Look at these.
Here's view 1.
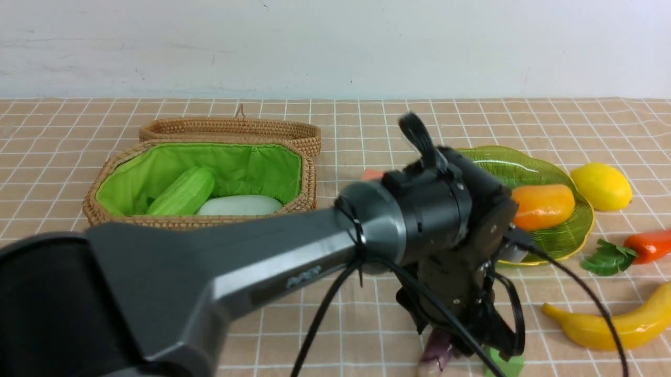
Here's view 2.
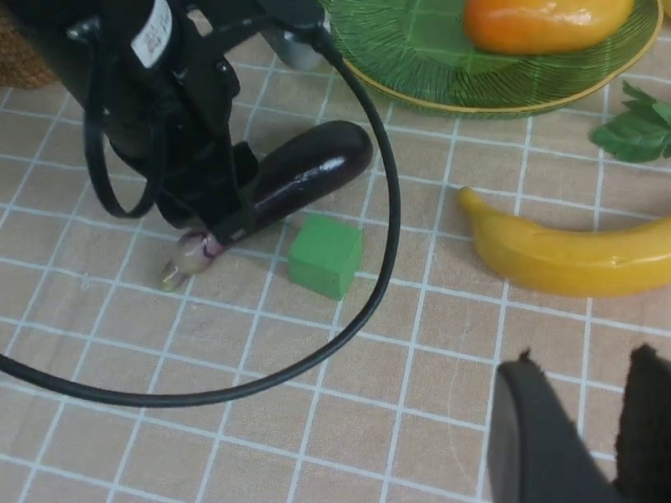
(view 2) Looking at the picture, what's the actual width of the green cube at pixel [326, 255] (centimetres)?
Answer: about 5 centimeters
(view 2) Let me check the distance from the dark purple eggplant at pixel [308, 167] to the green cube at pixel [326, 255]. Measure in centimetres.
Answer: about 7 centimeters
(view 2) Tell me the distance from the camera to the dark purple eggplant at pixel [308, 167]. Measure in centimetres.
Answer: about 47 centimeters
